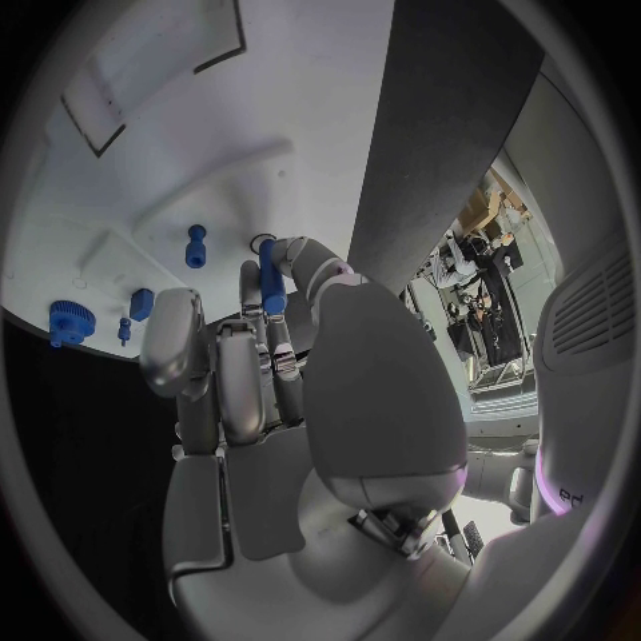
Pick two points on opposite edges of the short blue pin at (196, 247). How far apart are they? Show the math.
Actual span ≈ 2.3 cm
Opposite edges: (196, 225), (196, 269)
Span in the image = 269 - 225 = 44 px
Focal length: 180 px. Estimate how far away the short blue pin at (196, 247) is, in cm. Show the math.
Distance from the camera = focal length * actual span / span in the image = 180 * 2.3 / 44 = 9.4 cm
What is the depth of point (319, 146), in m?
0.087
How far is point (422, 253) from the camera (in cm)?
26.6
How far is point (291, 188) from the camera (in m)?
0.104
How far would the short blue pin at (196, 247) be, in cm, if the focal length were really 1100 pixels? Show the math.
Distance from the camera = focal length * actual span / span in the image = 1100 * 2.3 / 44 = 57.5 cm
